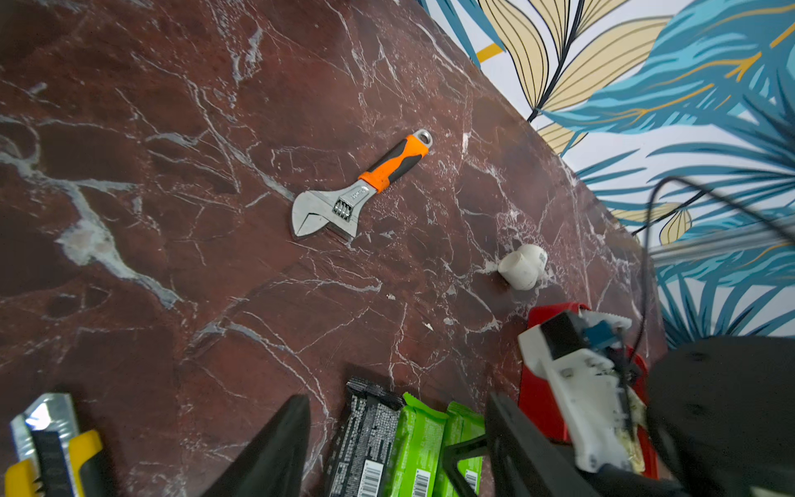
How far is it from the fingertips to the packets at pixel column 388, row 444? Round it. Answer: 14 cm.
